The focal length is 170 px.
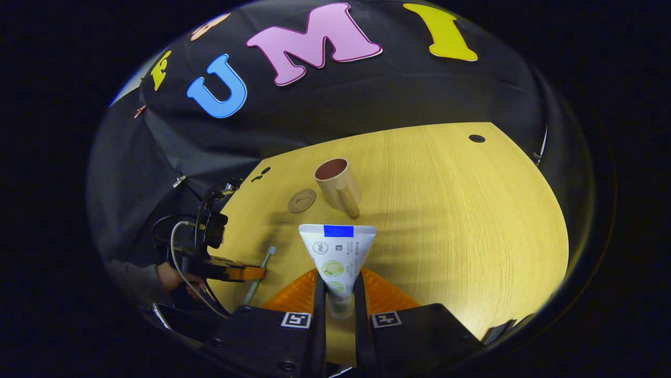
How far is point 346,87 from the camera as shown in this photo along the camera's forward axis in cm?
44.6

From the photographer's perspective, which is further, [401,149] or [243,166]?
[243,166]

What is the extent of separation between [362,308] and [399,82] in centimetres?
57.7

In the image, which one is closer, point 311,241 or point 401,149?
point 311,241

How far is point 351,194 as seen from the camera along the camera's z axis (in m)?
0.34

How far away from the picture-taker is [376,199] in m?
0.35

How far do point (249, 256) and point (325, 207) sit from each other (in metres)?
0.25

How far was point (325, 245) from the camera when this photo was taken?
0.330 ft

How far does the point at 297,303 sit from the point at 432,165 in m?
0.41

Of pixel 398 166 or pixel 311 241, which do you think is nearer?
pixel 311 241

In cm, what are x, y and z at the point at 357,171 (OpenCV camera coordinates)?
(6.0, -5.3, 45.6)

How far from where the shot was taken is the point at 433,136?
17.54 inches

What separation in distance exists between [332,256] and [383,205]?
249 millimetres

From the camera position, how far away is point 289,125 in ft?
2.03

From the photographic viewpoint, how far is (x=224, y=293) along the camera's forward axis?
11.07 inches

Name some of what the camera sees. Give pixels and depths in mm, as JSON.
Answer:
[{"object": "toothpaste tube", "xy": [337, 252], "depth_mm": 101}]

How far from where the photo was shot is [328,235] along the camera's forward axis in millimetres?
99

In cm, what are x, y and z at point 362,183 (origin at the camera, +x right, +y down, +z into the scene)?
(6.4, -1.4, 40.9)
